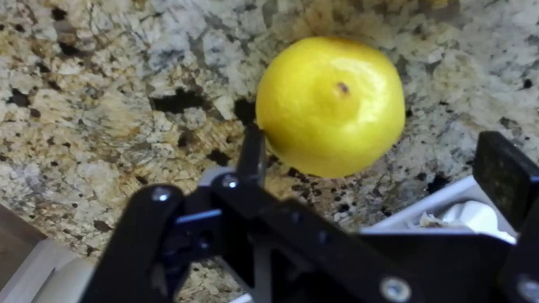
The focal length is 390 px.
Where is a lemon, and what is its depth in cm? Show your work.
Location: (331, 105)
Endpoints: (256, 100), (404, 114)
Size in pixels = √((404 − 256)² + (114 − 100)²) = 149 px
Real size ≈ 6.3 cm
Distance from the camera = focal length × real size / size in pixels = 390 × 6.3 / 149 = 16.5 cm
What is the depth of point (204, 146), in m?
0.225
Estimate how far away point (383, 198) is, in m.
0.240
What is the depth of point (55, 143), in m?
0.226
